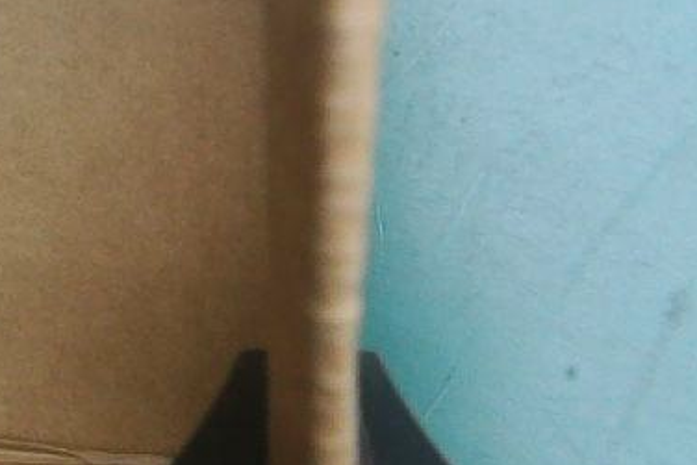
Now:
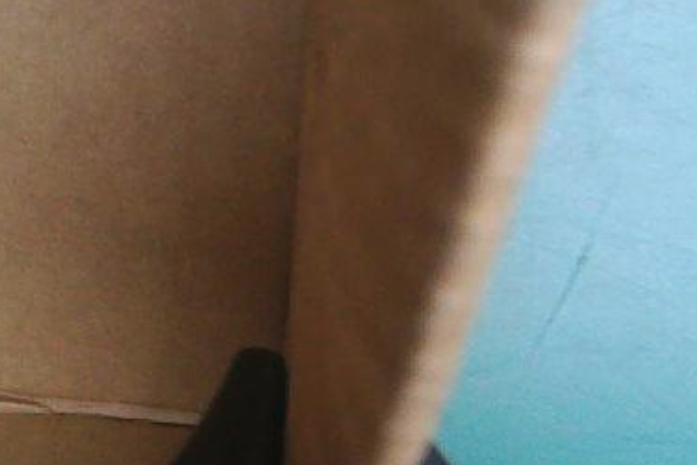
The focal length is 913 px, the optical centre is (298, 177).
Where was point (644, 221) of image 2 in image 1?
[498, 357]
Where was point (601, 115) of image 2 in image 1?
[477, 276]
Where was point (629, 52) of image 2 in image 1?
[501, 237]
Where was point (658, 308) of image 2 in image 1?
[502, 425]
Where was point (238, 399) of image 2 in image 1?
on the gripper
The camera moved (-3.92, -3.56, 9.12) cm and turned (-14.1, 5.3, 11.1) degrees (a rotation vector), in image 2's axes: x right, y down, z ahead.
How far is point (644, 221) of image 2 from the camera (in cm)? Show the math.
In image 1: (498, 357)
Lens distortion: small
With the camera's turn undone = (498, 357) rotated by (14.1, -5.3, -11.1) degrees = (418, 98)
Shift in x = 418 - 644 = -226 px
Pixels from centre = 418 - 298 = 120 px
Depth = (focal length * move right - pixels from centre * move ahead) / shift = (913 * (-3.92) - 120 * 9.12) / (-226) = (-3578.96 - 1094.4) / (-226) = -4673.36 / (-226) = 20.7 cm
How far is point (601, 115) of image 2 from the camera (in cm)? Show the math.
In image 1: (477, 276)
Lens distortion: small
With the camera's turn undone = (477, 276) rotated by (14.1, -5.3, -11.1) degrees = (386, 23)
Shift in x = 386 - 601 = -215 px
Pixels from centre = 386 - 298 = 88 px
Depth = (focal length * move right - pixels from centre * move ahead) / shift = (913 * (-3.92) - 88 * 9.12) / (-215) = (-3578.96 - 802.56) / (-215) = -4381.52 / (-215) = 20.4 cm
